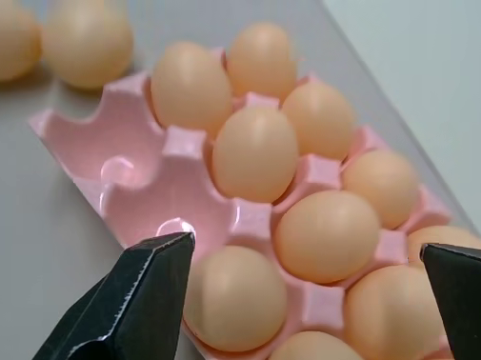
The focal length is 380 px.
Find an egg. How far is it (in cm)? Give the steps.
Pixel: (234, 298)
Edge pixels: (227, 352), (247, 248)
Span in pixels = √((247 − 227)² + (352 − 248)²) = 106 px
Actual span ≈ 3.6 cm
Depth = focal length × actual span / span in pixels = 380 × 3.6 / 106 = 12.9 cm
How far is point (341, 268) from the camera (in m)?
0.151
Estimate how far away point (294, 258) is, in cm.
15.2
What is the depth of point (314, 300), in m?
0.146
